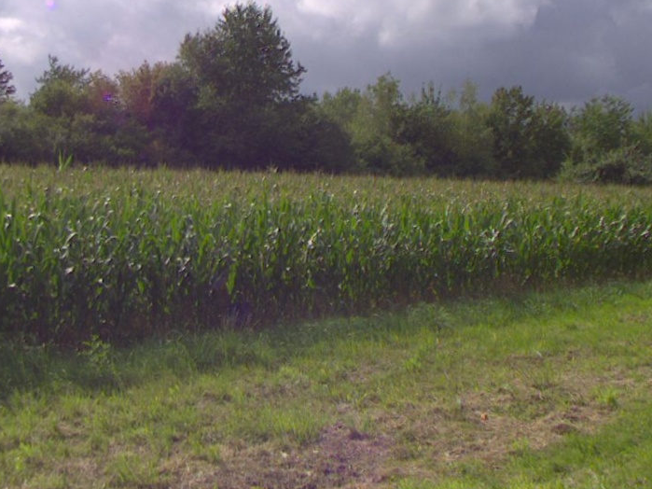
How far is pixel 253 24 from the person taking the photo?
6470cm

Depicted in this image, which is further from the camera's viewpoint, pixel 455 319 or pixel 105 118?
pixel 105 118

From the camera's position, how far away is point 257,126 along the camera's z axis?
204 feet

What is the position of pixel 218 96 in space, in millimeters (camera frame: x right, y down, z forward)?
(-7038, -9299, 60163)

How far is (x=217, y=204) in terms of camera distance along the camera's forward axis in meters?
11.3

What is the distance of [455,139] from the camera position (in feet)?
251

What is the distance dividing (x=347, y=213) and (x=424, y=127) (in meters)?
64.8

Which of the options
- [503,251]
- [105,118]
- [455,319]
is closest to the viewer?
[455,319]

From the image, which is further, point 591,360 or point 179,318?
point 179,318

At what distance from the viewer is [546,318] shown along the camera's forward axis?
1315 cm

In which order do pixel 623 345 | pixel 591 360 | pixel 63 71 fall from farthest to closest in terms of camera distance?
pixel 63 71
pixel 623 345
pixel 591 360

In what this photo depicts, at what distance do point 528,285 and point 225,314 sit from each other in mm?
6870

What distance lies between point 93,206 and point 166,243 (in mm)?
1501

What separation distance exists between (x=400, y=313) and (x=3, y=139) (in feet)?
164

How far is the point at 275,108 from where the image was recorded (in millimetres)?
60590

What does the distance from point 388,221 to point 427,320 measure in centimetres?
176

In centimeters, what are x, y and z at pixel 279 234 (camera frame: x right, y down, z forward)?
(-60, -13, 1181)

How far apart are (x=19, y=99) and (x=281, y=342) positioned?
2373 inches

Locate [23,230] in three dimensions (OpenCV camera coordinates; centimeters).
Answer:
(-343, -15, 1017)

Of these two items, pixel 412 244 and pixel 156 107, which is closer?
pixel 412 244

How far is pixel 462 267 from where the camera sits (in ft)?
49.2

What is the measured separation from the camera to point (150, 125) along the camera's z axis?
209 feet

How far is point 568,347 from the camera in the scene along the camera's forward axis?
10950 mm
